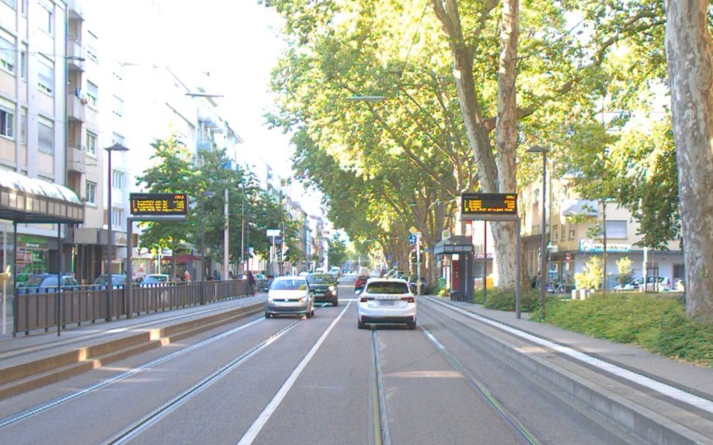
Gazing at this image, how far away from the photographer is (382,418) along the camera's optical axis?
12084 mm

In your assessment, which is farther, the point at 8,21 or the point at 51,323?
the point at 8,21

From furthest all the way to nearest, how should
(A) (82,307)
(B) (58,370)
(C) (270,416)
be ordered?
1. (A) (82,307)
2. (B) (58,370)
3. (C) (270,416)

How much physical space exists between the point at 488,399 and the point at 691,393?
3.26 meters

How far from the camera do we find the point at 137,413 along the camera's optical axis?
12841 millimetres

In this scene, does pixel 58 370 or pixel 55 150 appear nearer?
pixel 58 370

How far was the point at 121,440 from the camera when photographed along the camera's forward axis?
10787mm

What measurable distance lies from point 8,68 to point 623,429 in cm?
4553

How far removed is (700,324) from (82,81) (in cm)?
5132

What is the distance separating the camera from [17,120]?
52.0 meters

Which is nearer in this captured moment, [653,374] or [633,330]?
[653,374]

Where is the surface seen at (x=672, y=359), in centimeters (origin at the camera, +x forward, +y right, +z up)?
(1635, 465, -192)

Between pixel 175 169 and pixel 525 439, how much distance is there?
60.1 meters

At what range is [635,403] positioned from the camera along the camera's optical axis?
10.4 meters

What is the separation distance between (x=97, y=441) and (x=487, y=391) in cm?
611

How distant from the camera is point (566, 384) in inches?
546

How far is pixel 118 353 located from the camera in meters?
20.3

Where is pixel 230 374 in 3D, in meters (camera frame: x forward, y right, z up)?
(17.58, -1.97, -2.27)

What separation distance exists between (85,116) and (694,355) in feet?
168

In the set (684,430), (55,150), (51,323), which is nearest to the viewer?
(684,430)

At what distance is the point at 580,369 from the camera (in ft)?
47.1

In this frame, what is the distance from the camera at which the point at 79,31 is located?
208 ft

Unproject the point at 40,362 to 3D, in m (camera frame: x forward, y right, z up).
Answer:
(16.05, -4.47, -1.89)
